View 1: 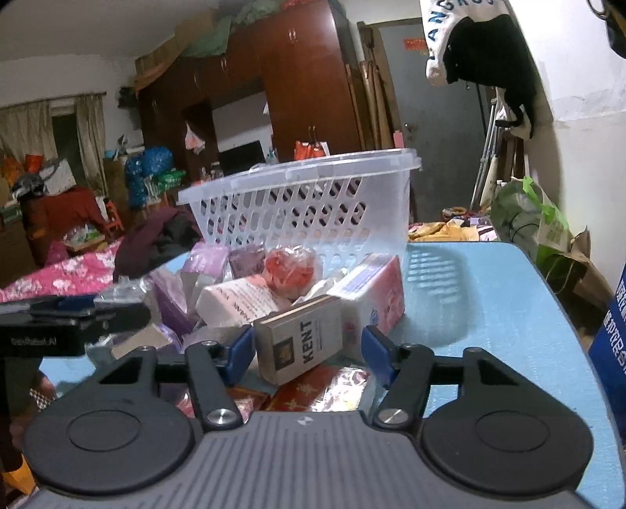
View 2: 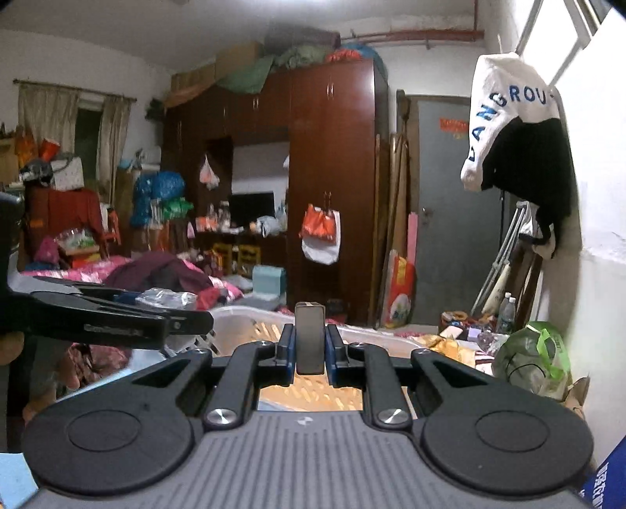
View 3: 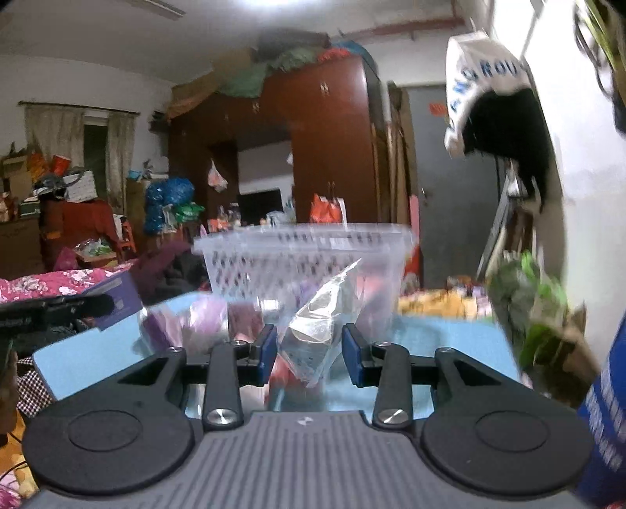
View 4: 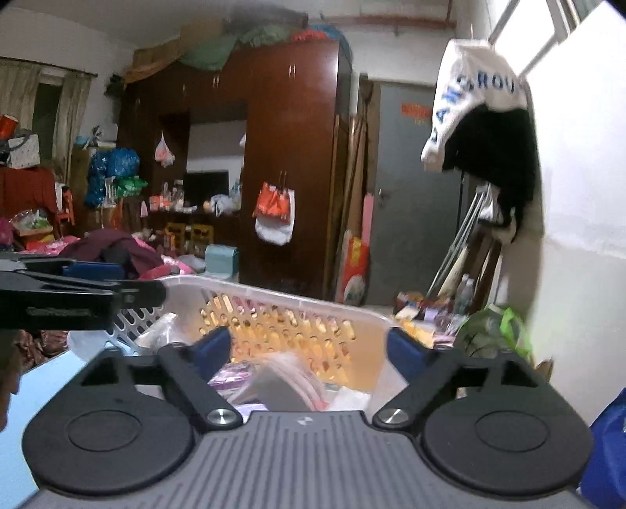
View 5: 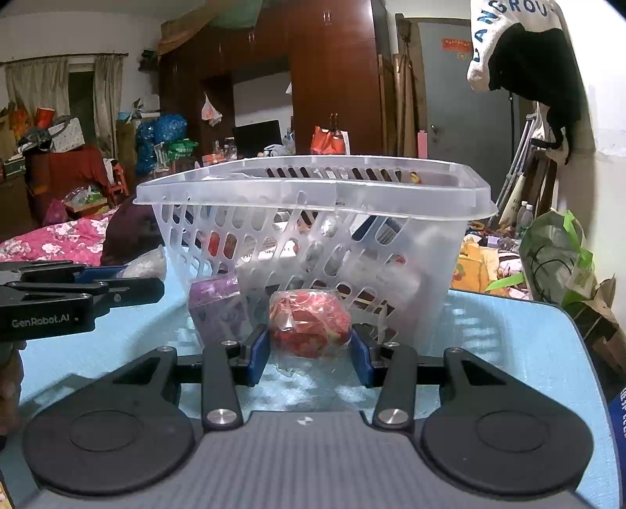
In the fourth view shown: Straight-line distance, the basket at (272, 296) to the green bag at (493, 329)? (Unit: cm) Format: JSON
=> {"answer_cm": 65.7}
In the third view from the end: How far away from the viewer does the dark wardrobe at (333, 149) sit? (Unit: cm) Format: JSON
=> {"answer_cm": 244.1}
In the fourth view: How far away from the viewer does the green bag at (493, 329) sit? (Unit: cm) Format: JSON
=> {"answer_cm": 66.8}
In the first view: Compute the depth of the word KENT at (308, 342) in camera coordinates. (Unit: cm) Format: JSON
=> {"answer_cm": 15.5}
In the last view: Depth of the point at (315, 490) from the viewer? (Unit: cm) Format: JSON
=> {"answer_cm": 3.9}
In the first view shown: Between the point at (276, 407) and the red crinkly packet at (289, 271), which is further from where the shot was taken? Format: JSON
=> {"answer": "red crinkly packet at (289, 271)"}
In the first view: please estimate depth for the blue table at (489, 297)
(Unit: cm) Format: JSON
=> {"answer_cm": 23.1}
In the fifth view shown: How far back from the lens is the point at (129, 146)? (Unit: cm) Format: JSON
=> {"answer_cm": 285.1}
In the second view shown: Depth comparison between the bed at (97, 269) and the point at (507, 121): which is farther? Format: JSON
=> {"answer": "bed at (97, 269)"}
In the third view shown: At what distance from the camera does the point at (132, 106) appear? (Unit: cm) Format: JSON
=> {"answer_cm": 313.5}
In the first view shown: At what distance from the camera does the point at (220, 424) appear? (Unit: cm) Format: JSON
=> {"answer_cm": 5.5}
